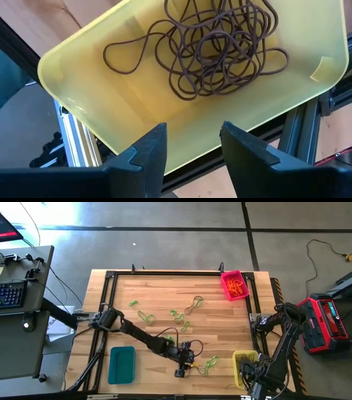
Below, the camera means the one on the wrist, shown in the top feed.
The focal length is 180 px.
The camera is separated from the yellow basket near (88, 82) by 15.4 cm.
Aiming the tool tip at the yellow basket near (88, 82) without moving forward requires 9.0 cm to the left and 1.5 cm up.
